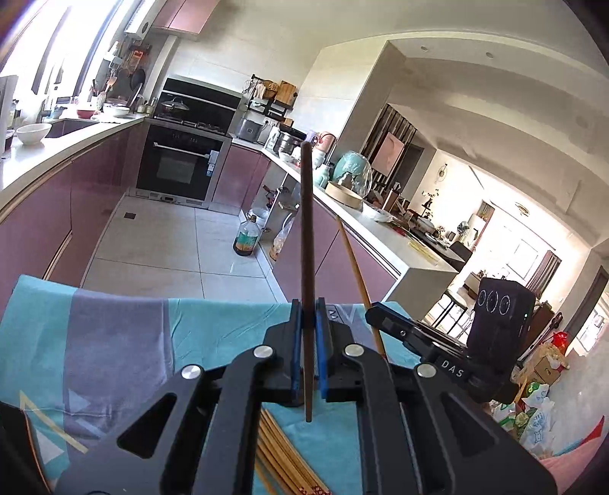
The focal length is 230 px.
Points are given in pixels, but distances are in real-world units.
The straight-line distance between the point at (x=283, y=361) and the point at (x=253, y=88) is two hundred eighty-nine centimetres.
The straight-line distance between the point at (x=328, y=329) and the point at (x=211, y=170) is two hundred thirty-four centimetres.
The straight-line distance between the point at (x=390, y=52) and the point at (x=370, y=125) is seventy-six centimetres.
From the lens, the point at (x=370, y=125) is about one hundred eighty-one centimetres away.
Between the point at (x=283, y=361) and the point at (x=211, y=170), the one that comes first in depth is the point at (x=283, y=361).
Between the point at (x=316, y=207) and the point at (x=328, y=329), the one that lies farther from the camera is the point at (x=316, y=207).
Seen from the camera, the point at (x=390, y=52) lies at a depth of one hundred forty-two centimetres.
